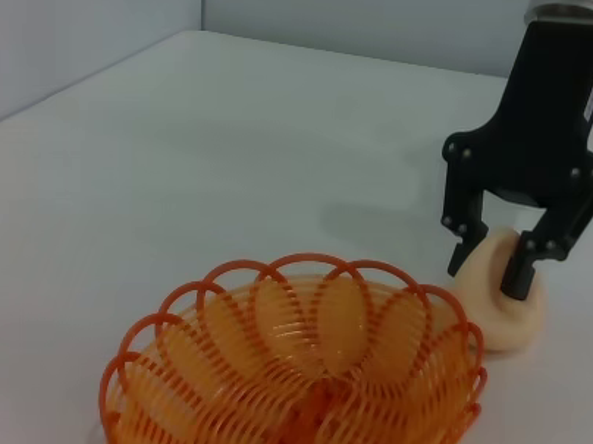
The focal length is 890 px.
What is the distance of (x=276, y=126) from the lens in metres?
0.74

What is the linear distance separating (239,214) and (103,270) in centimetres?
11.1

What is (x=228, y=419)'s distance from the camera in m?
0.38

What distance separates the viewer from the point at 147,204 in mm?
592

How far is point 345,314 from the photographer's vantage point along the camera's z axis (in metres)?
0.42

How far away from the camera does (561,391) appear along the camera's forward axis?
45.3 centimetres

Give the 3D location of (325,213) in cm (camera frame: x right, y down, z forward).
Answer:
(1.9, -0.6, 60.4)

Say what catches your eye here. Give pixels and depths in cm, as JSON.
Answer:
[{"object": "pastry", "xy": [511, 315], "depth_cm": 46.1}]

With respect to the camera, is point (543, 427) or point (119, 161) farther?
point (119, 161)

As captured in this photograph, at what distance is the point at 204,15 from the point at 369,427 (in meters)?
0.71

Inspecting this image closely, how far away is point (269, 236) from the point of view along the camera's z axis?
1.857 ft

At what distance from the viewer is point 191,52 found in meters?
0.92

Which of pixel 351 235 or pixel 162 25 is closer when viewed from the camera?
pixel 351 235

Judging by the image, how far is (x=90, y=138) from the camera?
683 millimetres

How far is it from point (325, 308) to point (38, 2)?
405 mm

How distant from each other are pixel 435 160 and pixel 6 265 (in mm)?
346

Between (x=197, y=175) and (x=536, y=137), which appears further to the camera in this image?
(x=197, y=175)

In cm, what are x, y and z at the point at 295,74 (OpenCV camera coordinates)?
(-0.1, -14.7, 88.1)
